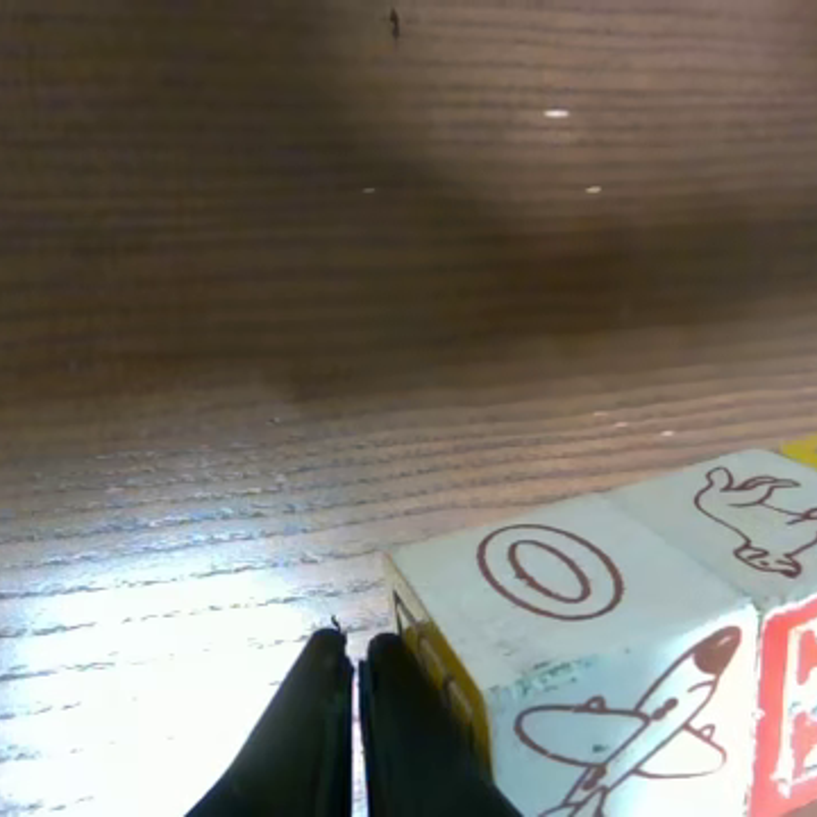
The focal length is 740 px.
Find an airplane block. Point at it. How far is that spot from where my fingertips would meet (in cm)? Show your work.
Where the fingertips would meet: at (354, 669), depth ≈ 9.5 cm
Airplane block: at (575, 634), depth ≈ 8.0 cm
Forward = object depth - fingertip depth = 8.0 - 9.5 = -1.5 cm
Right of the fingertips ≈ 2.4 cm
Down from the fingertips ≈ -0.9 cm
Total distance = sqrt(forward^2 + right^2 + down^2) = sqrt((-1.5)^2 + 2.4^2 + (-0.9)^2) = 3.0 cm
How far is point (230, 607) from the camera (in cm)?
14.5
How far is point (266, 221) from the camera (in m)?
0.14
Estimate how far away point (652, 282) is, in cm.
16.5
